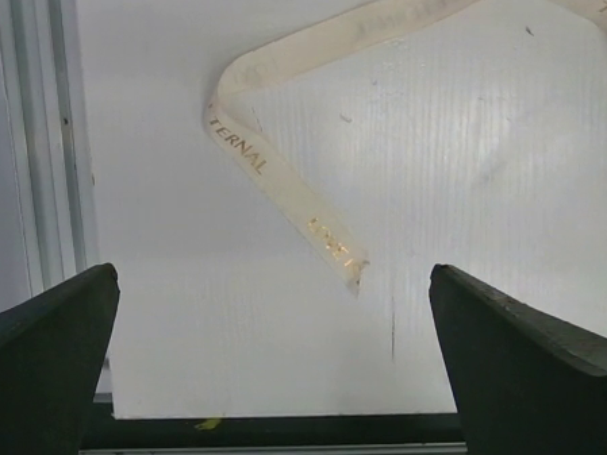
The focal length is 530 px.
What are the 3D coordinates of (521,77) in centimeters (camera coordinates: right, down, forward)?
(14.1, -9.7, 35.8)

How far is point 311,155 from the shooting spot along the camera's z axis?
0.363 metres

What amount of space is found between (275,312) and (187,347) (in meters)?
0.068

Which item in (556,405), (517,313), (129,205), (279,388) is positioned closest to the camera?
(556,405)

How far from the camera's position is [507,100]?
1.185 feet

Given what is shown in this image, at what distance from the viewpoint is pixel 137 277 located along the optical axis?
37.7 cm

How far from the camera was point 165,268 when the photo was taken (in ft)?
1.233

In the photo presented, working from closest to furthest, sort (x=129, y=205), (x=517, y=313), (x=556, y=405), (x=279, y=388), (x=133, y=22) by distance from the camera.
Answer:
1. (x=556, y=405)
2. (x=517, y=313)
3. (x=133, y=22)
4. (x=129, y=205)
5. (x=279, y=388)

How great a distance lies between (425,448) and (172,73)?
32.8 cm

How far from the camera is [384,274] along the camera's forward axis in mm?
383

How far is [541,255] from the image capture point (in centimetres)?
38.6

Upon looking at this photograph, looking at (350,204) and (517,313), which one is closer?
(517,313)

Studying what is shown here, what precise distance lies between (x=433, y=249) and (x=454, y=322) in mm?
251

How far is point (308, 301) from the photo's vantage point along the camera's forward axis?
38.5cm

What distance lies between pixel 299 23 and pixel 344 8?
0.096ft

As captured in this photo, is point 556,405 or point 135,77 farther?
point 135,77

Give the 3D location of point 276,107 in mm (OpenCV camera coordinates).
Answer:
(-17, -78, 355)

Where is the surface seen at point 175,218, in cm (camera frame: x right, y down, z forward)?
(-8.6, -0.6, 36.9)

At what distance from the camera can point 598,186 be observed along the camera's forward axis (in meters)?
0.377

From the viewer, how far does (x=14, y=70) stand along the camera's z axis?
374 millimetres

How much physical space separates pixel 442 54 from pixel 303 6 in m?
0.094

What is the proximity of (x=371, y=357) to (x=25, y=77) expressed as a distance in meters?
0.314
